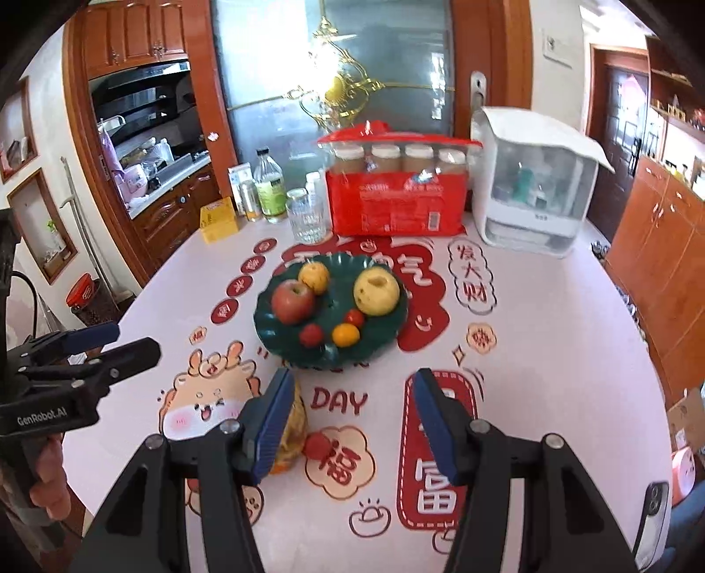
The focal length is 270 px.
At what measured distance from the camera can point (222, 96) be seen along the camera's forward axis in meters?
0.51

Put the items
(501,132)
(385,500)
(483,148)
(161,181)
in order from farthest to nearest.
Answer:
(161,181) > (483,148) > (501,132) > (385,500)

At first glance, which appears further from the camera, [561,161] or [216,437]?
[561,161]

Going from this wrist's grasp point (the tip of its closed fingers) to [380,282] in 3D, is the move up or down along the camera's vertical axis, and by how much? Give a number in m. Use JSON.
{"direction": "up", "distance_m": 0.067}

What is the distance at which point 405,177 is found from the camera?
1.515 feet

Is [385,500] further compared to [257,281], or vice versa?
[257,281]

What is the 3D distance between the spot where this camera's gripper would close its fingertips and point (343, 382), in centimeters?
22.6

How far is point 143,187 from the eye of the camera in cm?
105.3

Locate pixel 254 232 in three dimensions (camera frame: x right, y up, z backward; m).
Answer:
(-0.257, 0.184, -0.646)

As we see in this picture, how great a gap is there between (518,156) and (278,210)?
0.57 meters

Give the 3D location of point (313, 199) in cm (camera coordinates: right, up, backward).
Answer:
(-10.1, 26.2, -63.6)

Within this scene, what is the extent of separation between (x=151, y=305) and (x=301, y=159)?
0.53m

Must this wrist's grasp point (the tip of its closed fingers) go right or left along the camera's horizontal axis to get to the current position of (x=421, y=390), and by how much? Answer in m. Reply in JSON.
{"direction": "right", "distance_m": 0.028}

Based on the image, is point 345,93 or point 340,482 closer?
point 340,482

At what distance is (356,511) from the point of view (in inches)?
8.99

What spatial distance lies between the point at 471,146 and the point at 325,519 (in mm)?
639

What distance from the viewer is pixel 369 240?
56.6 centimetres

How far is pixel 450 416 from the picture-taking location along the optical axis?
8.4 cm

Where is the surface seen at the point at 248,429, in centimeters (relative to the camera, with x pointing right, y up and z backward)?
(-3.4, -4.2, -7.7)

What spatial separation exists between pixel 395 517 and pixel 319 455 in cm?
11.0

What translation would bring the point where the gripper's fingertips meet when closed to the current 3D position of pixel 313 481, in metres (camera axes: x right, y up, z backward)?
(-0.046, -0.165, -0.125)

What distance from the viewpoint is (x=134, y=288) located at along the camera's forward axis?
1175 millimetres

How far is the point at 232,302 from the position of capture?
18.42 inches

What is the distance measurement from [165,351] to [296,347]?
25.8 centimetres

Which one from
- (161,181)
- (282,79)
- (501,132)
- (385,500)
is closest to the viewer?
(385,500)

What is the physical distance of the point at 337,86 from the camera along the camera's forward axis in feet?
1.62

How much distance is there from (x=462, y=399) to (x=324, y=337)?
0.21 m
